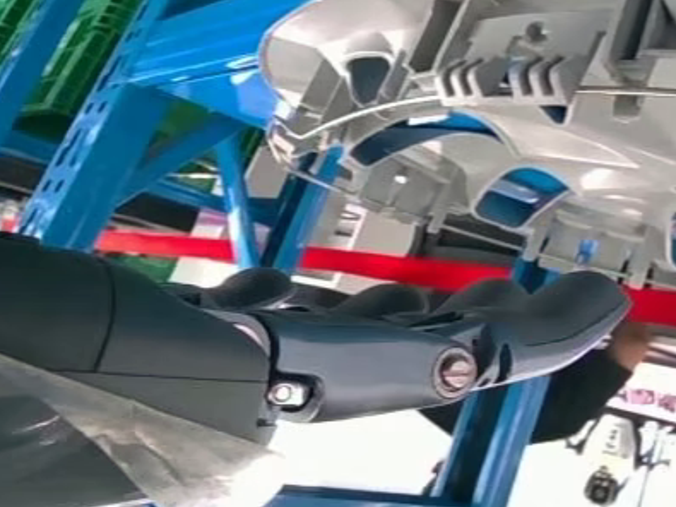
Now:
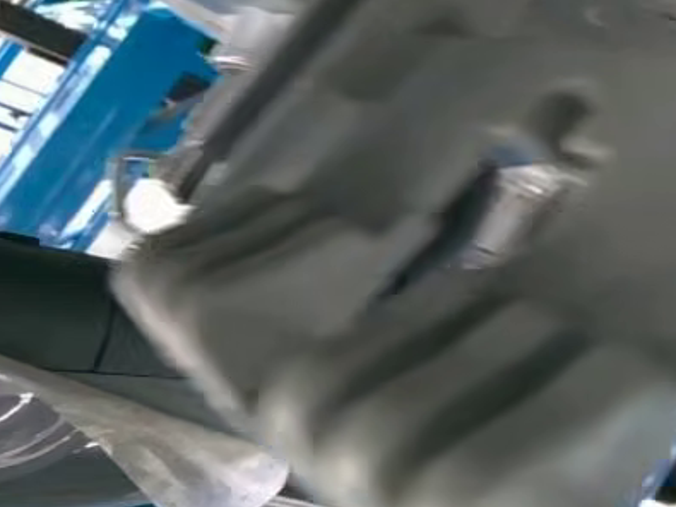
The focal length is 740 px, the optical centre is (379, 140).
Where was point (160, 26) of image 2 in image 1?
[144, 98]
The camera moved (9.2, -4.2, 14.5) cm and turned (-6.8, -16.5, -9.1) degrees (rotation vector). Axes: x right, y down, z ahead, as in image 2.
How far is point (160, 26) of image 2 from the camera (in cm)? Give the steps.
Match in image 1: (144, 98)
Lens distortion: small
Corrected for the turn = (144, 98) rotated by (6.8, 16.5, 9.1) degrees = (378, -7)
Disparity in x = 378 - 160 = 218 px
Pixels from centre = 378 - 379 = -1 px
Depth = (focal length * move right - pixels from centre * move ahead) / disparity = (740 * 9.2 - (-1) * 14.5) / 218 = (6808 - (-14.5)) / 218 = 6822.5 / 218 = 31.3 cm
